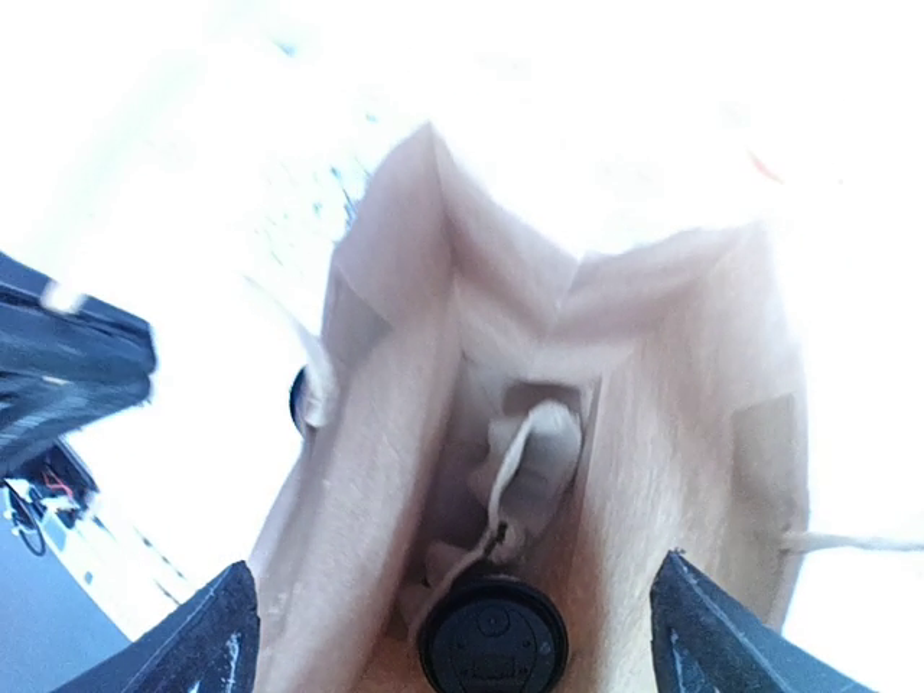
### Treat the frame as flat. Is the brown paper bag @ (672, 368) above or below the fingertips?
Above.

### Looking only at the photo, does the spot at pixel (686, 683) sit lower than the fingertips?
Yes.

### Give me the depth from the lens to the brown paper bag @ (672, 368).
8.1 in.

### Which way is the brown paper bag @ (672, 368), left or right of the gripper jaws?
Right.

